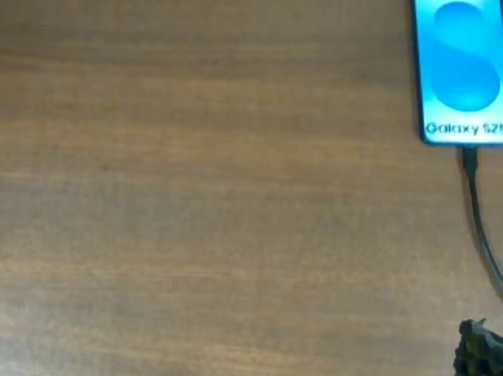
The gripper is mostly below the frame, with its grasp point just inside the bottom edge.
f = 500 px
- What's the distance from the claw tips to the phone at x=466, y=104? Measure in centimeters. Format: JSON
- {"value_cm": 38.2}
